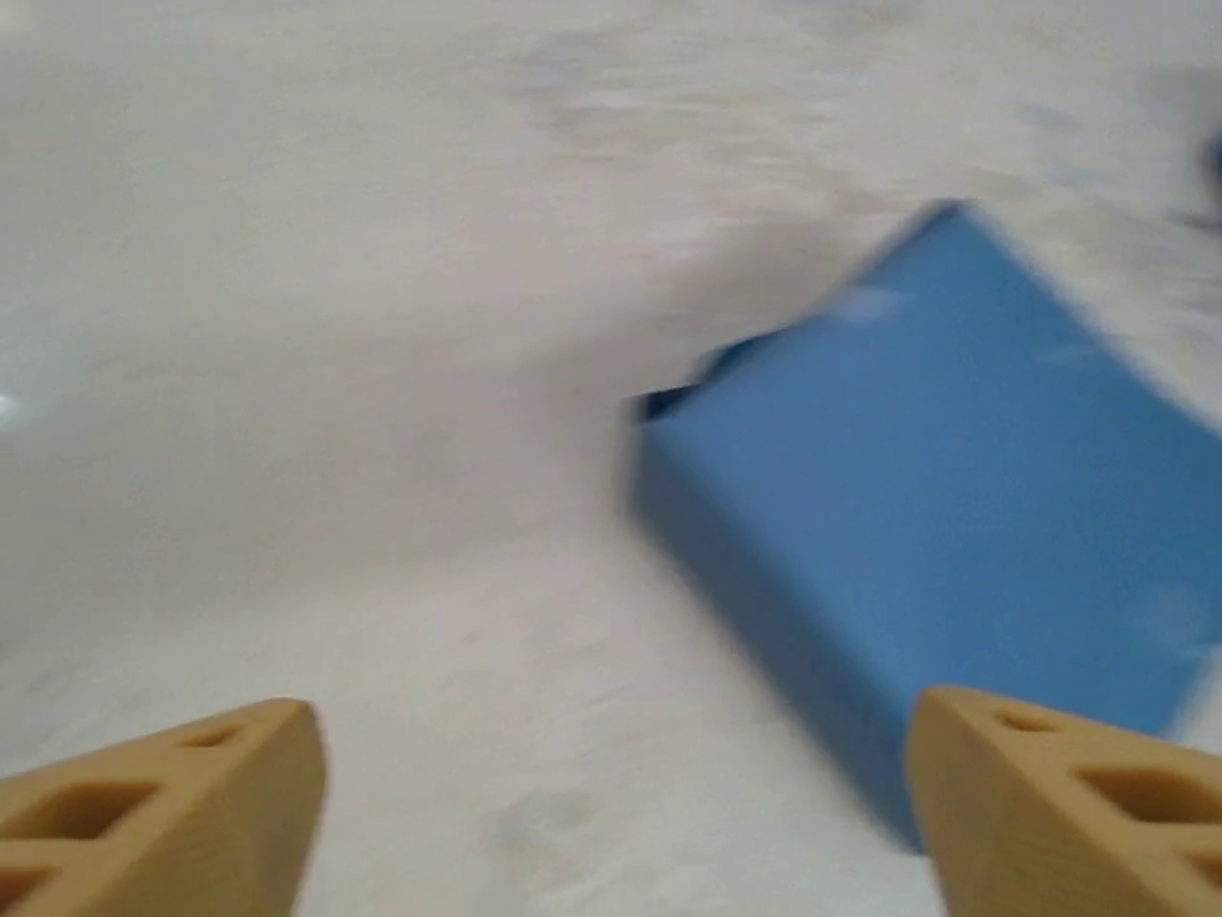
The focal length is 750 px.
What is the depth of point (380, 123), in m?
0.326
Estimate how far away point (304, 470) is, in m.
0.264
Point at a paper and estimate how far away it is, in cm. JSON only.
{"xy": [955, 518], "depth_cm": 21.3}
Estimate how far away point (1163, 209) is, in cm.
38.0
